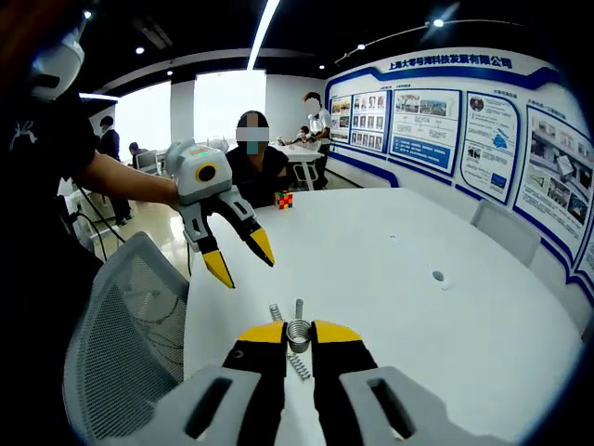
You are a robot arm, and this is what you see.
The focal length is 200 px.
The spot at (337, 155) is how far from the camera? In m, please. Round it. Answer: Roughly 4.2 m.
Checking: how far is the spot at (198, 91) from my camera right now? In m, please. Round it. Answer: 3.2 m from the camera.
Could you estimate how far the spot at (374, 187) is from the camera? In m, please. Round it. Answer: Looks like 3.2 m.
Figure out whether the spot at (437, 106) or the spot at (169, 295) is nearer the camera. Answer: The spot at (169, 295) is nearer the lens.
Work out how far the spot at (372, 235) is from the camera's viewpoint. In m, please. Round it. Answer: Its depth is about 0.6 m.
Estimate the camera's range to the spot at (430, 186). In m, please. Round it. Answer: Looks like 2.0 m.
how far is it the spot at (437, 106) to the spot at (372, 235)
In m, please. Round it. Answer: Roughly 2.3 m.
